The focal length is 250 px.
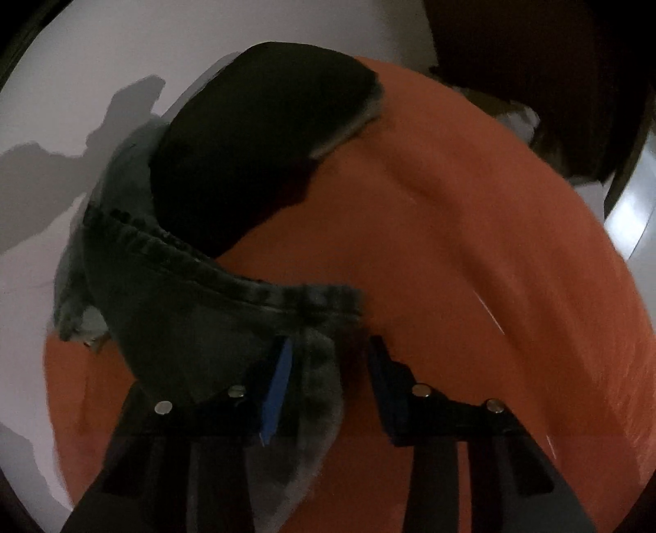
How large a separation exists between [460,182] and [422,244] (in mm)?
56

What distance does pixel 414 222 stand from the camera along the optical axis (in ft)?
0.496

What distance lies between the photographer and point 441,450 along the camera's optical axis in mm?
61

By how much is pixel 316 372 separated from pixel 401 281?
0.071m

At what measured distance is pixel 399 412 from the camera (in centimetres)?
8.1

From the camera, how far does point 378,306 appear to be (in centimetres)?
14.5

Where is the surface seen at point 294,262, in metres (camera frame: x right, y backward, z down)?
(-0.023, -0.169, -0.012)

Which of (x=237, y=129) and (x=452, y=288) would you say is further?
(x=237, y=129)

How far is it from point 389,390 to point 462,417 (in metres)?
0.032

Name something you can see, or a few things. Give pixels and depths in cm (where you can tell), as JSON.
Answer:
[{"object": "folded black garment", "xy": [267, 135], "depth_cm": 18.3}, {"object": "white wall", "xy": [82, 82]}, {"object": "dark wooden door", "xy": [533, 62]}]

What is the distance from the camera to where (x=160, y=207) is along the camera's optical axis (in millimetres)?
198

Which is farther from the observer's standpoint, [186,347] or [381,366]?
[186,347]

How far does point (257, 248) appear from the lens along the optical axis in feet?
0.605

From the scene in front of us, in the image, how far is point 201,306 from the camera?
0.522 ft

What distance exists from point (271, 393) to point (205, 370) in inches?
2.85

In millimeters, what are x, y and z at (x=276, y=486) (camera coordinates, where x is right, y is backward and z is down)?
(-29, -104, 114)

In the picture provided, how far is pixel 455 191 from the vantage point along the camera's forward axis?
147 millimetres
